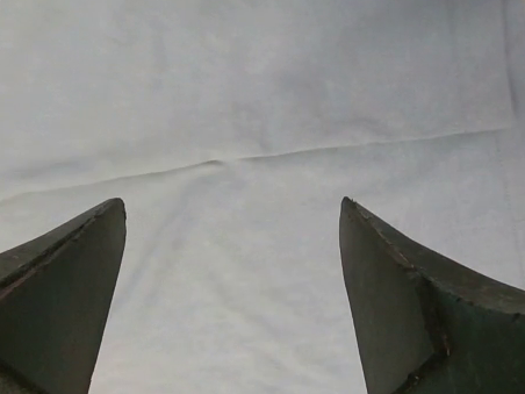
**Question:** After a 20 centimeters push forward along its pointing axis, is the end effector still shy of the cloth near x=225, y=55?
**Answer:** no

